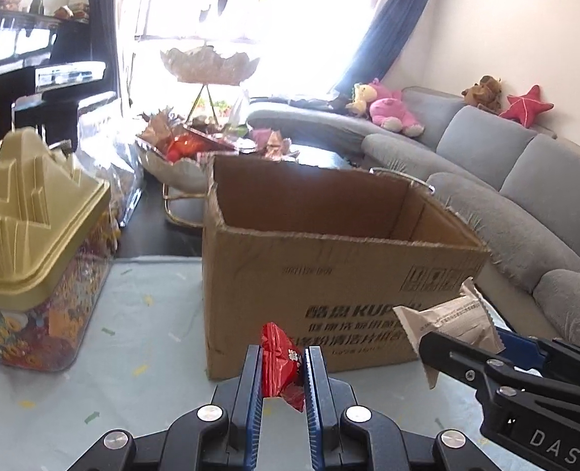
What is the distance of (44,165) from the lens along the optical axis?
20.4cm

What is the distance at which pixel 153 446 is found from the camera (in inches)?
2.34

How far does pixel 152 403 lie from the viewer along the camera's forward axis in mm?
206

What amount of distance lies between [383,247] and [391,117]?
2.236 meters

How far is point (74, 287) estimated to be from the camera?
0.762ft

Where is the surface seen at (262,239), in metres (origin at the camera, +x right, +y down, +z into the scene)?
(-0.015, 0.002, 0.173)

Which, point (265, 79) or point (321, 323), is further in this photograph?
point (265, 79)

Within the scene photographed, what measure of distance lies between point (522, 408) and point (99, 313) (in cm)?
34.4

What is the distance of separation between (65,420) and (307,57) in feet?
13.089

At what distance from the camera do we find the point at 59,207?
0.220 metres

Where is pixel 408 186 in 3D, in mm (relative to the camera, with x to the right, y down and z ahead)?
(139, -61, 346)

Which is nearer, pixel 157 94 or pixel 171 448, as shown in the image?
pixel 171 448

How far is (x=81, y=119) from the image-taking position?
344 millimetres

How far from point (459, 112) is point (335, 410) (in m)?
2.344

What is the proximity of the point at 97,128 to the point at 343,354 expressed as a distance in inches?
18.61

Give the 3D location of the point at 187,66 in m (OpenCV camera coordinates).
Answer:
(-0.166, -0.289, 0.447)

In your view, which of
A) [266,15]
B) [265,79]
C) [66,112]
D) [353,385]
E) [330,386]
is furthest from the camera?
[265,79]

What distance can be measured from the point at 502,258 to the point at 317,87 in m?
3.364

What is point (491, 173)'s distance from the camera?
1.515 meters

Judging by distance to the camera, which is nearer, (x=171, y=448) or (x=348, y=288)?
(x=171, y=448)

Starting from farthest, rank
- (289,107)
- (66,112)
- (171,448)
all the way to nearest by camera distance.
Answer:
(289,107)
(66,112)
(171,448)

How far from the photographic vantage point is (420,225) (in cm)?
33.1

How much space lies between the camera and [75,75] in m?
1.373
